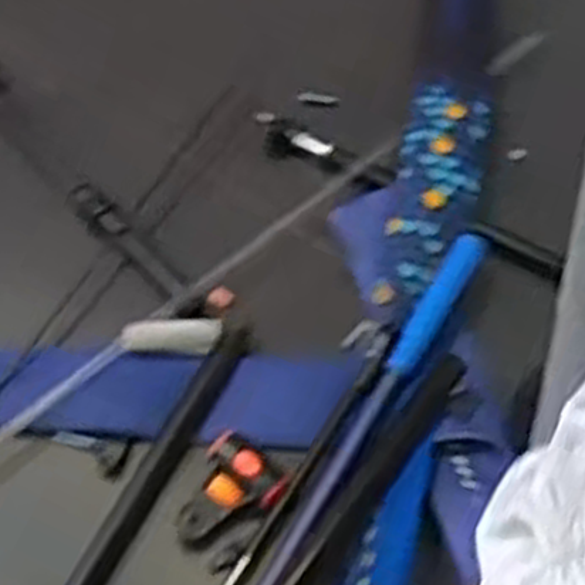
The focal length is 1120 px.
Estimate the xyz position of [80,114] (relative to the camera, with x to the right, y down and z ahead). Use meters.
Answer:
(-0.158, -0.133, 0.826)

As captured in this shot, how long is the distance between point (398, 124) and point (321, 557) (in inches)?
13.43

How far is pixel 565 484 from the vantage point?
35.5cm

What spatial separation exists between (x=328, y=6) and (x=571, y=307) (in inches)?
15.98

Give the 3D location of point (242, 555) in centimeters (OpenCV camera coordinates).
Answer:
(-2.9, 15.3, 64.7)

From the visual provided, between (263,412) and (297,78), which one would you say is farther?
(297,78)

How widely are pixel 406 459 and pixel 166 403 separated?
15.1 cm

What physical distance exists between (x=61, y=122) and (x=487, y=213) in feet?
1.034

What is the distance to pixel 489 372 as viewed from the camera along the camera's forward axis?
2.434 ft

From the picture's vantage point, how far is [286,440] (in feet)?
2.302

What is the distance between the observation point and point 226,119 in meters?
0.835

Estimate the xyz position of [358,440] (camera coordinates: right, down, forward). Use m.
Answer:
(0.040, 0.091, 0.691)

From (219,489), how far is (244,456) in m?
0.025

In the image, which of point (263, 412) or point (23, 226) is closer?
point (263, 412)

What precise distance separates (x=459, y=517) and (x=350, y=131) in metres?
0.316

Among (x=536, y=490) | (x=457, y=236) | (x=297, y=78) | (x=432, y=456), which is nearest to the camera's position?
(x=536, y=490)

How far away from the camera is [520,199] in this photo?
2.635 feet

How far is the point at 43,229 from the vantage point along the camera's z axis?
788mm

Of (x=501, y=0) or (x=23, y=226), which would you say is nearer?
(x=23, y=226)

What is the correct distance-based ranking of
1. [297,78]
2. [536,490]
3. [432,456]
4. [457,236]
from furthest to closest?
[297,78] → [457,236] → [432,456] → [536,490]

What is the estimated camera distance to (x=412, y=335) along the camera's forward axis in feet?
2.334

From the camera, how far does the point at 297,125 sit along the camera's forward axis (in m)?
0.803

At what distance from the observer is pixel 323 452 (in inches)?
27.19
